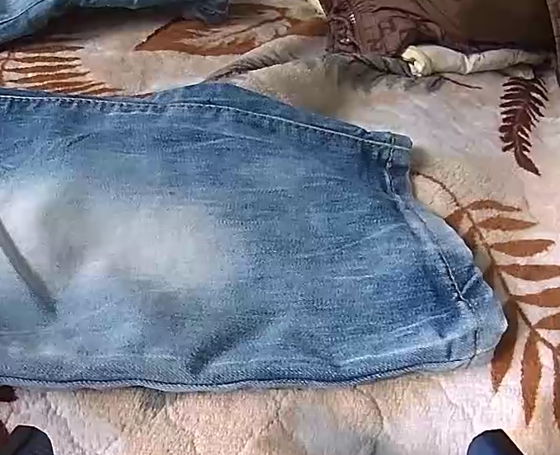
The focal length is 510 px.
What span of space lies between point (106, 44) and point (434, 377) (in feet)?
1.089

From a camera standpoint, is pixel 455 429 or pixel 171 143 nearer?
pixel 455 429

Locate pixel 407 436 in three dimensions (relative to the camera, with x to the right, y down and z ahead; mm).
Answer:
(51, 81, 185)

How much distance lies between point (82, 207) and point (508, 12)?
0.388 metres

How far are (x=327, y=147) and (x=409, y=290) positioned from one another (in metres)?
0.094

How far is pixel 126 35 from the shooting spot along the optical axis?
382mm

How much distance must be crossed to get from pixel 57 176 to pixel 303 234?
0.116 metres

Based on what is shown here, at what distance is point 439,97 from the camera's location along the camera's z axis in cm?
38.9

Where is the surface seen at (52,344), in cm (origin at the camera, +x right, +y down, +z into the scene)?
(-8.1, 4.0, 16.4)

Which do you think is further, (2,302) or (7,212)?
(7,212)

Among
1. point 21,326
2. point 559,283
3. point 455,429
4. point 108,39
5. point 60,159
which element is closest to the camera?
point 21,326

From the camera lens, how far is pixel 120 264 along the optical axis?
200 millimetres

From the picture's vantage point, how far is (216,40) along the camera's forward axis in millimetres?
397

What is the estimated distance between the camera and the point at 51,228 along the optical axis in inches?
8.00

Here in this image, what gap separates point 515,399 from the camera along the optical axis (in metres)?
0.203

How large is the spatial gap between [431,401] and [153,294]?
0.400ft

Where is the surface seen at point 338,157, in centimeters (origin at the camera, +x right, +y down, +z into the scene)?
(3.1, -3.7, 26.3)

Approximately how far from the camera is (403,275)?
21.3cm

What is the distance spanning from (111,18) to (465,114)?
302mm

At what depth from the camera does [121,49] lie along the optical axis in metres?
0.362

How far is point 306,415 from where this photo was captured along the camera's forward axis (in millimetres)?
182

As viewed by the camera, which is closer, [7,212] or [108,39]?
[7,212]

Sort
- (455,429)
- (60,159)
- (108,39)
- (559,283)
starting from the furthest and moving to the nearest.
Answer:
(108,39), (559,283), (60,159), (455,429)
